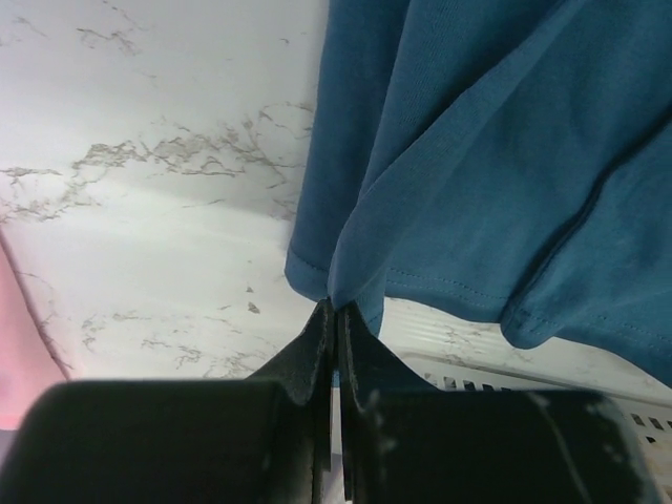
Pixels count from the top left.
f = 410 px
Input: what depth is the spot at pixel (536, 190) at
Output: Roughly 154 mm.
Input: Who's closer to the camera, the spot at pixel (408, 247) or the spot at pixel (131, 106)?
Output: The spot at pixel (131, 106).
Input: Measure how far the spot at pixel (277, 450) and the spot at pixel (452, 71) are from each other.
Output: Roughly 116 mm.
